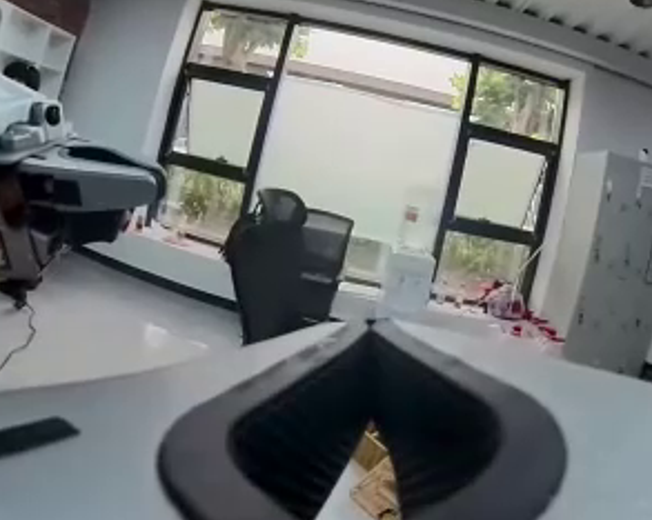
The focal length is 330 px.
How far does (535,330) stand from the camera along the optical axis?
2256 mm

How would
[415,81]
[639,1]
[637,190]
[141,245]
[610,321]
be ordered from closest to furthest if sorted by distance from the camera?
[639,1]
[637,190]
[610,321]
[415,81]
[141,245]

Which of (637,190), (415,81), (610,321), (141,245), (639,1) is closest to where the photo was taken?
(639,1)

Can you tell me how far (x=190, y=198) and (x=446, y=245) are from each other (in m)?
2.406

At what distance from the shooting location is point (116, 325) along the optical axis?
90.42 inches

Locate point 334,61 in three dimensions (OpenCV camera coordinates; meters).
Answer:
(0.045, -1.747, 2.626)

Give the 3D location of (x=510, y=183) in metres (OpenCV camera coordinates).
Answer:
(1.658, -0.626, 2.692)

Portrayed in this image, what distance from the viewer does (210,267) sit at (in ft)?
9.480

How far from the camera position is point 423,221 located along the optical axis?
2281 millimetres

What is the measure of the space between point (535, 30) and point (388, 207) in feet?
6.511

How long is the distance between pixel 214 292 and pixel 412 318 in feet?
5.411

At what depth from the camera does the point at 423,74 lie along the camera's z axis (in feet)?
8.385

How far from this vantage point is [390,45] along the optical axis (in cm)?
252.8

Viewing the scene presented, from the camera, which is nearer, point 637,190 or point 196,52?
point 637,190

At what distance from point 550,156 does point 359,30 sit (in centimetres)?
213.0

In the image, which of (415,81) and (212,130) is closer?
(415,81)

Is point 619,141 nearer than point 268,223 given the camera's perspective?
No

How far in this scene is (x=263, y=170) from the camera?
2.915 m

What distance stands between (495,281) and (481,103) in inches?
63.85

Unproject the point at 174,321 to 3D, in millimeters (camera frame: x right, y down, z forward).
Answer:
(-1156, 501, 2608)

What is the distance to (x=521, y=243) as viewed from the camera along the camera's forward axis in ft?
9.065

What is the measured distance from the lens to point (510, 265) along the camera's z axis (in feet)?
9.341

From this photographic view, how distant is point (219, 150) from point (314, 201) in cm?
102.4
